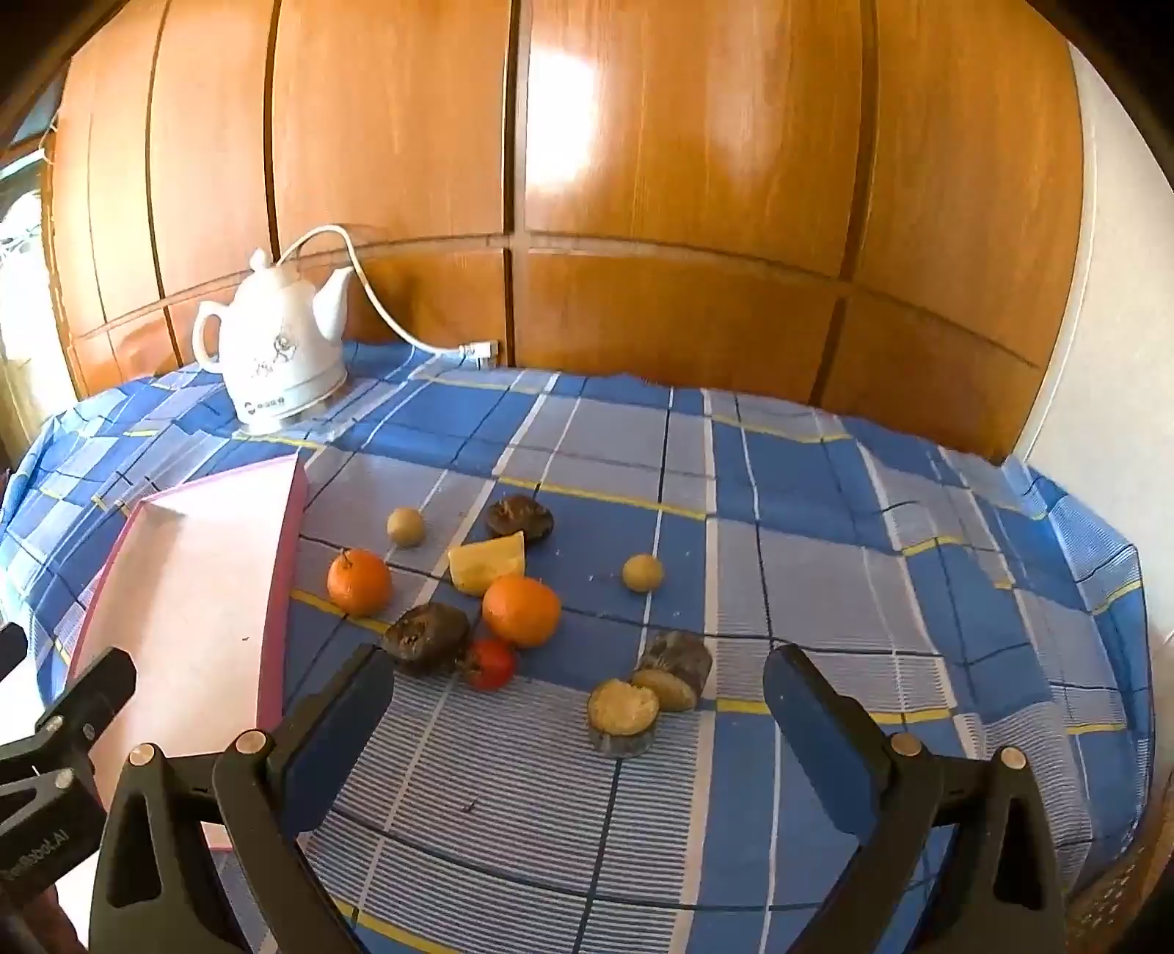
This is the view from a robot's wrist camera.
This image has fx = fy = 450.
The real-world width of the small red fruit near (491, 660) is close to 0.025 m.
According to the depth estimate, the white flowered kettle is 0.374 m from the camera.
